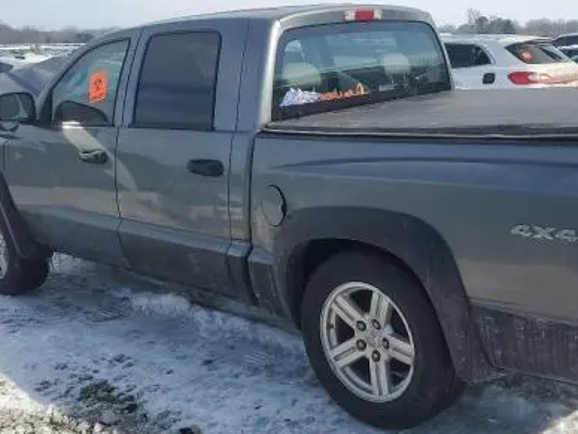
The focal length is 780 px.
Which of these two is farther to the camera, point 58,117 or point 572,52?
point 572,52

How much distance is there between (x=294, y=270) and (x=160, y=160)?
1094 millimetres

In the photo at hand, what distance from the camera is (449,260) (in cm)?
296

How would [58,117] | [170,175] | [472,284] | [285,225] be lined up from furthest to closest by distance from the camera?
[58,117] > [170,175] > [285,225] > [472,284]

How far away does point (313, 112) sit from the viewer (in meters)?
4.02

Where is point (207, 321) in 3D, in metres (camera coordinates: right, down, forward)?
(-0.51, 0.66, 4.98)

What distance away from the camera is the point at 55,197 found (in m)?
5.23

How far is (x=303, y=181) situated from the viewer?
348cm

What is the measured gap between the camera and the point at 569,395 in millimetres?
3553

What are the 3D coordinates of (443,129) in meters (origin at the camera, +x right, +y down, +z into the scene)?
(0.60, -0.34, 3.04)

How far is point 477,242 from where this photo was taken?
2836 millimetres

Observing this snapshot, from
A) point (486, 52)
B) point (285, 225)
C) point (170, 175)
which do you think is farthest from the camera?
point (486, 52)

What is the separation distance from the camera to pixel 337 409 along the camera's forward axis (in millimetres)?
3742

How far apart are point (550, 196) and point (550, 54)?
9.63 metres

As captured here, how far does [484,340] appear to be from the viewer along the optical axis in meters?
2.96

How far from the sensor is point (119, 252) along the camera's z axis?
4815 millimetres

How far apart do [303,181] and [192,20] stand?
1360 mm

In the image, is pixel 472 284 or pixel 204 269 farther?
pixel 204 269

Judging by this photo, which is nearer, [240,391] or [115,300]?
[240,391]

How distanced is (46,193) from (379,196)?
290cm

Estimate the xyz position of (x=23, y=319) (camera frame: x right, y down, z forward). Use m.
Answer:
(-1.77, 0.69, 5.40)

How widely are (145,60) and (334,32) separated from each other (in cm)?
109

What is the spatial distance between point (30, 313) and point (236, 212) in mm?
2308
